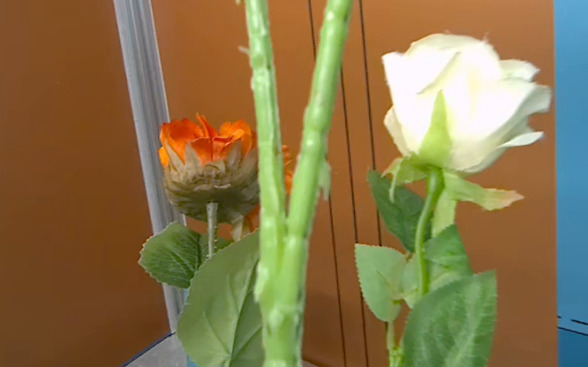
Prompt: When you look at this picture and think about how far things are from the camera, which would you say is nearer, pixel (574, 13) or pixel (37, 304)?
Response: It looks like pixel (574, 13) is nearer.

Prompt: I'm checking: pixel (132, 131) further than 200 cm from the camera?
Response: no

Prompt: camera to pixel (427, 8) distance pls
Response: I'd estimate 53.7 cm.

Prompt: Please report the distance between the lens and pixel (287, 263).
Response: I'd say 8.4 cm.

Prompt: What's the depth of pixel (292, 311) in this frame?
Response: It's about 8.4 cm away.

Prompt: How far does pixel (132, 131) sit from pixel (427, 8)?
Response: Somewhere around 53.2 cm.

